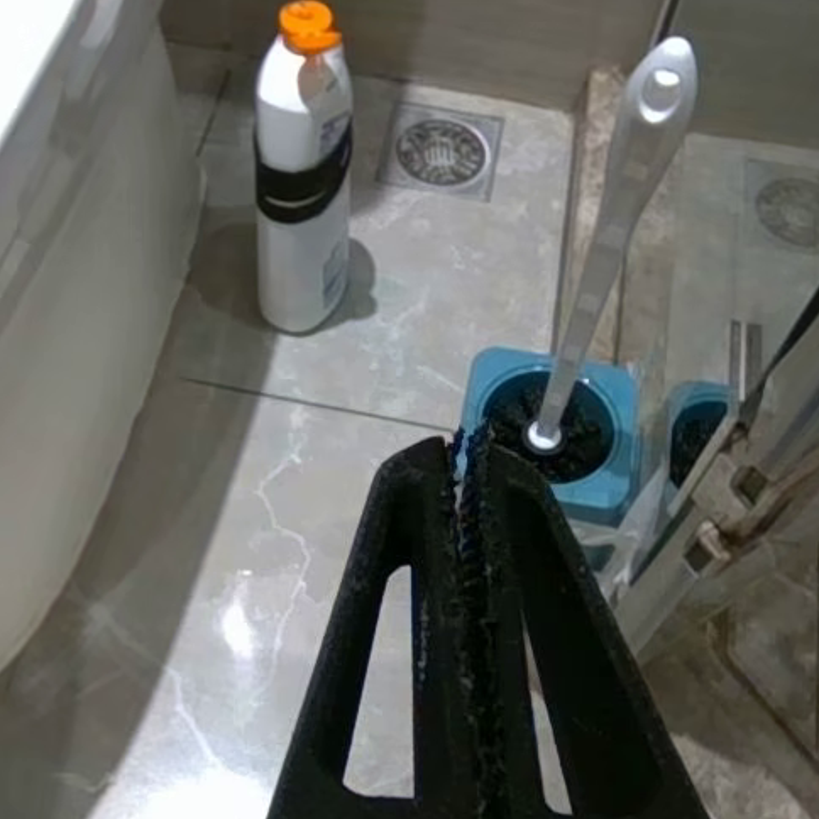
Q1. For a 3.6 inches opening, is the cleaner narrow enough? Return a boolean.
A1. true

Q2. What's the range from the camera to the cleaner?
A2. about 26.1 inches

